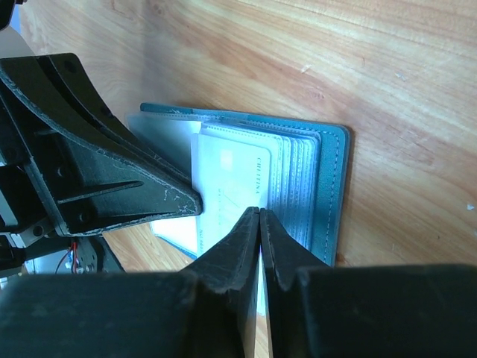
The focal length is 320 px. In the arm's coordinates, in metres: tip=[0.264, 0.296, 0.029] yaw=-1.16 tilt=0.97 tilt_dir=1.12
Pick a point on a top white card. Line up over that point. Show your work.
Top white card: pixel (232, 175)
Where the gripper would land: (282, 206)
Error right in the image ~ -0.019 m
Error up in the image ~ 0.016 m
Image right, in the arm's axes = (cos(yaw), sin(yaw)) = (cos(-1.16), sin(-1.16)) = (0.399, -0.917)
Image up, in the arm's axes = (-sin(yaw), cos(yaw)) = (0.917, 0.399)
Move = error right * image right + error up * image up = -0.019 * (0.399, -0.917) + 0.016 * (0.917, 0.399) = (0.007, 0.024) m
Target = tip + move = (0.264, 0.296) + (0.007, 0.024) = (0.271, 0.320) m
Distance to move = sqrt(0.007**2 + 0.024**2) = 0.025 m
Lined up before moving (within 0.02 m)? 0.025 >= 0.02, so no
